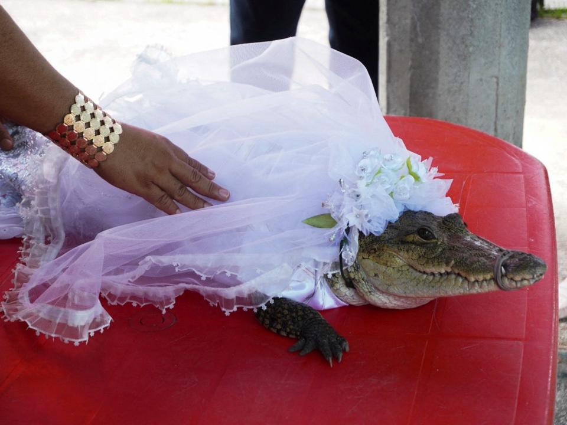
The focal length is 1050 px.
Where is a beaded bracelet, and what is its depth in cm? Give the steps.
Location: (87, 132)
Edge pixels: (67, 114), (109, 154)
Size in the image = √((109 − 67)² + (154 − 114)²) = 58 px
True size ≈ 5.9 cm
Depth = focal length × true size ÷ size in the image = 1050 × 5.9 ÷ 58 = 106.8 cm
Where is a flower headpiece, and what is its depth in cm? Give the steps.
Location: (375, 194)
Edge pixels: (313, 226), (432, 159)
Size in the image = √((432 − 313)² + (226 − 159)²) = 137 px
True size ≈ 14.1 cm
Depth = focal length × true size ÷ size in the image = 1050 × 14.1 ÷ 137 = 108.1 cm
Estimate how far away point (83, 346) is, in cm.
108.1
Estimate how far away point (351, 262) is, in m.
1.094
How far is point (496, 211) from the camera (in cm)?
128.6
